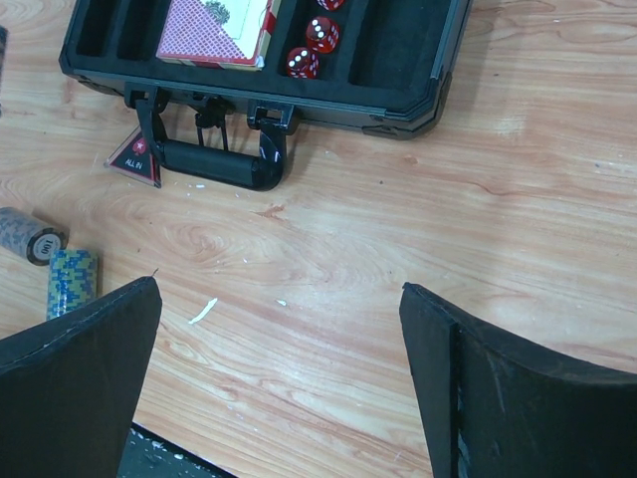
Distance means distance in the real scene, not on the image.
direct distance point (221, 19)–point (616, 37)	10.2 inches
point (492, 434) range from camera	3.1 inches
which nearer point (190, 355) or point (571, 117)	point (571, 117)
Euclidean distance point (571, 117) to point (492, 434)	10.2 inches
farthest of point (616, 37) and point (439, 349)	point (616, 37)
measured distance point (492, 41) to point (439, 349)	10.5 inches
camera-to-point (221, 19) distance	11.8 inches
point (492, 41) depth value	11.7 inches
